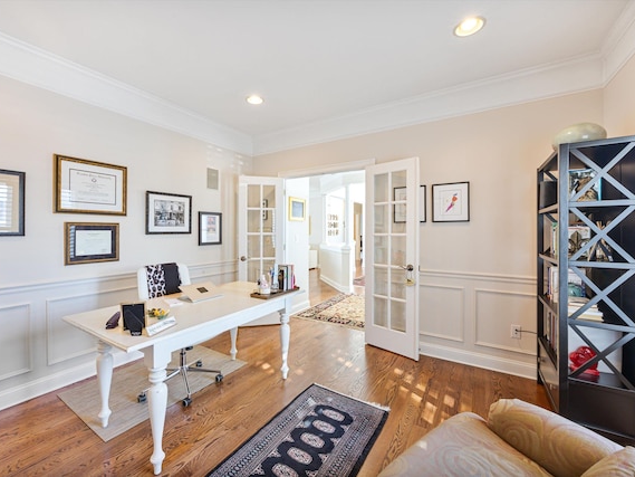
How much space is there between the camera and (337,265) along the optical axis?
6.65m

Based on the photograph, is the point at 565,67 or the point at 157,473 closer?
the point at 157,473

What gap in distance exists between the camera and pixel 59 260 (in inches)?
90.7

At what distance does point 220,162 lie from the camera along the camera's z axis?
149 inches

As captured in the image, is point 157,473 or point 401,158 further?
point 401,158

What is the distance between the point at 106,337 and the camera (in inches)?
58.2

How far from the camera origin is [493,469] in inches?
41.7

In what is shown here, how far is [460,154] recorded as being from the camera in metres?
2.91

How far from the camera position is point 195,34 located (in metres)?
1.99

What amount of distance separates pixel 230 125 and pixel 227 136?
160 millimetres

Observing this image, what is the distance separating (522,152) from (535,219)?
0.60 metres

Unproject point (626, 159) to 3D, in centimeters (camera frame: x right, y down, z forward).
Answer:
(184, -47, 183)

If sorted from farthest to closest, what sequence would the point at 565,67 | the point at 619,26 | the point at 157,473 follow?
the point at 565,67
the point at 619,26
the point at 157,473

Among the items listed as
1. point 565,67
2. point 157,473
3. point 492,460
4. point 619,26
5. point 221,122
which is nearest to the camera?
point 492,460

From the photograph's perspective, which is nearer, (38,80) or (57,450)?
(57,450)

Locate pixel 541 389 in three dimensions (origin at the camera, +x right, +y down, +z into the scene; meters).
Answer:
(1.81, 1.22, 2.46)

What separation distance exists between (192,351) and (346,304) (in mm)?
2829

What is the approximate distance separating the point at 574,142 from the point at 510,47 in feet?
3.16

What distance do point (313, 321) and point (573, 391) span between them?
2.87 meters

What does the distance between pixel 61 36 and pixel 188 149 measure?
146 centimetres

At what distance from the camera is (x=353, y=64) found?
240 cm

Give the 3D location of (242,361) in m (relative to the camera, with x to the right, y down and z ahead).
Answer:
(-0.74, 1.21, 2.83)

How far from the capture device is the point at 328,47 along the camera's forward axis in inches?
85.2
